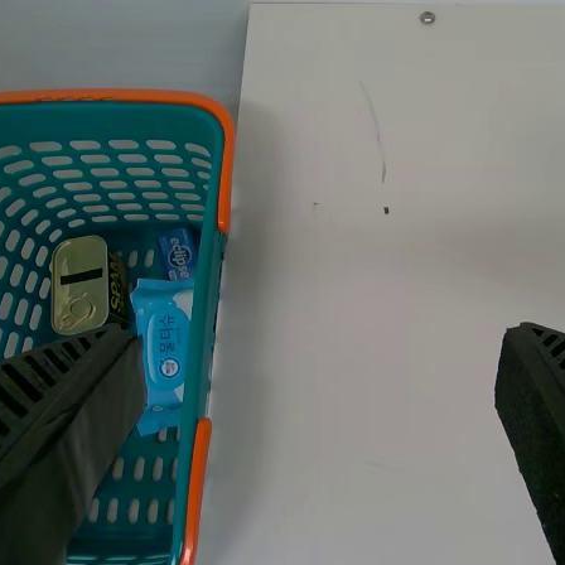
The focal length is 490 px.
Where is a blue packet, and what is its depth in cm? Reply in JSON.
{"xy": [162, 303], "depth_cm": 46.3}
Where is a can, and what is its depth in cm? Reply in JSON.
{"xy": [90, 280], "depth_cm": 47.5}
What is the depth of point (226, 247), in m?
0.387
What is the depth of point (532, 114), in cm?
42.7
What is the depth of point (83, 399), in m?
0.086
